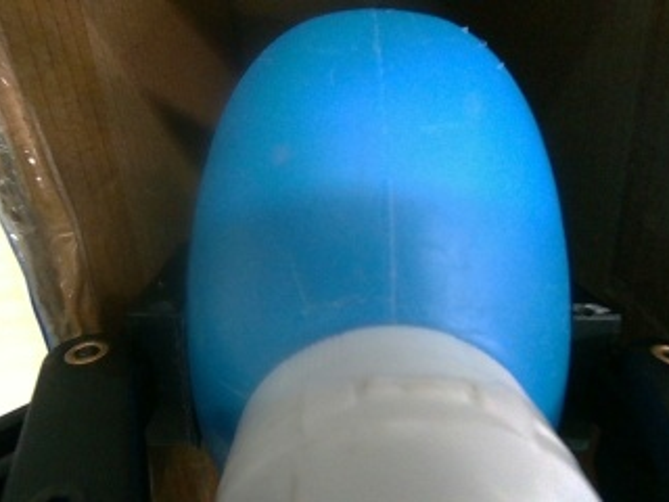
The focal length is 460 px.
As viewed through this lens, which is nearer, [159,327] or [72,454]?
[72,454]

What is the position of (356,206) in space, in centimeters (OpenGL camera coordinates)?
(0.3, 0.6, -6.4)

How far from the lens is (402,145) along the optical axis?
0.213 ft

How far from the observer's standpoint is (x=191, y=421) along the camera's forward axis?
7.9 centimetres

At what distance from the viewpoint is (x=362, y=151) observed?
0.065m

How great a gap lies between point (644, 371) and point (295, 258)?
0.173 ft

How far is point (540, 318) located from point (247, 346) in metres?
0.045

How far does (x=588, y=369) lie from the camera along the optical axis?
0.079 meters

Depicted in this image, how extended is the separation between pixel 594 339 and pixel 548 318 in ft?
0.042

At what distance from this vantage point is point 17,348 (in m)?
0.265

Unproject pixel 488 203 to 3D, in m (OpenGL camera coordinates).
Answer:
(0.022, 0.007, -0.067)

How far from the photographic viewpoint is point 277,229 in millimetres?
66

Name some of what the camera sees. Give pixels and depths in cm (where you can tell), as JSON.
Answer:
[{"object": "bottle", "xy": [379, 233], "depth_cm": 6.4}, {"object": "white cap", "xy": [400, 425]}]

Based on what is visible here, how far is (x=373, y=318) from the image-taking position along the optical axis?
0.213 ft

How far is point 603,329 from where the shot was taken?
0.077 meters

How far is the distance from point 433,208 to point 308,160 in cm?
1.9
